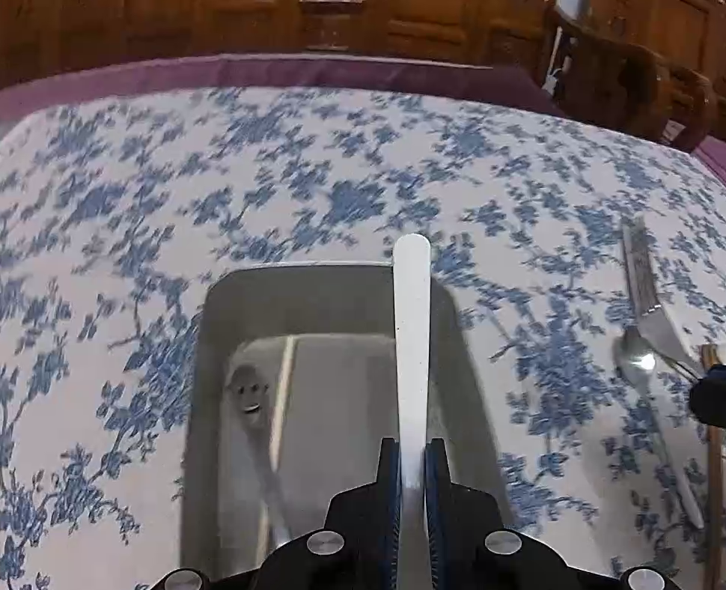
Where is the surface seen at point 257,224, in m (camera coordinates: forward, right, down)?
(0.342, -0.080, -0.054)

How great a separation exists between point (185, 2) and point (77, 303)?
1.08 meters

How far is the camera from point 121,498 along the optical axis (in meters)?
0.19

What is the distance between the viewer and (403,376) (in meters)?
0.14

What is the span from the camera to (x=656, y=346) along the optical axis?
0.15m

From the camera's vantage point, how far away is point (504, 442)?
227 mm

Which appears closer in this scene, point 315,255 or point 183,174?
point 315,255

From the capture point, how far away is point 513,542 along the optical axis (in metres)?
0.07

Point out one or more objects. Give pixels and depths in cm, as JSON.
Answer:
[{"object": "grey tray", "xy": [211, 353], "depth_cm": 21.4}]

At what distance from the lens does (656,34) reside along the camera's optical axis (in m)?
1.03

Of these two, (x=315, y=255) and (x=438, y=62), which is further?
(x=438, y=62)

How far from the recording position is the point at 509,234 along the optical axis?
363mm

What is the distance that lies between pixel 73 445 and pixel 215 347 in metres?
0.10

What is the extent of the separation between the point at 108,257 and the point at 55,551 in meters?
0.21

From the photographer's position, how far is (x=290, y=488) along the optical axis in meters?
0.20

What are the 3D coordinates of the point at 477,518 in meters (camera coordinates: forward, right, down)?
(0.083, 0.022, 0.045)

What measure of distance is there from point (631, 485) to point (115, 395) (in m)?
0.29

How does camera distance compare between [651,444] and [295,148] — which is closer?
[651,444]
